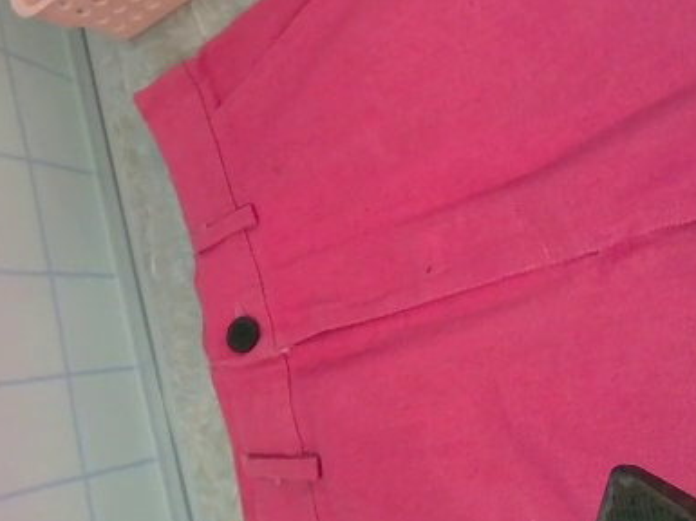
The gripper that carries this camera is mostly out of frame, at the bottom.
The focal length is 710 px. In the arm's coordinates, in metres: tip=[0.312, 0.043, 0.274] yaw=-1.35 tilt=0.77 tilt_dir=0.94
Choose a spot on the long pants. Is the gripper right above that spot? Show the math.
Long pants: pixel (539, 185)
Going straight down, the gripper lands at: (578, 380)
Error right in the picture: about -0.013 m
Error up in the picture: about 0.090 m
Picture right, in the arm's axes = (cos(yaw), sin(yaw)) = (cos(-1.35), sin(-1.35)) = (0.219, -0.976)
Picture up, in the arm's axes = (-sin(yaw), cos(yaw)) = (0.976, 0.219)
Move = error right * picture right + error up * picture up = -0.013 * (0.219, -0.976) + 0.090 * (0.976, 0.219) = (0.085, 0.032) m
Target = tip + move = (0.312, 0.043) + (0.085, 0.032) = (0.397, 0.075) m
Distance to move = sqrt(0.085^2 + 0.032^2) = 0.091 m
Lined up (within 0.02 m)? 0.091 >= 0.02, so no
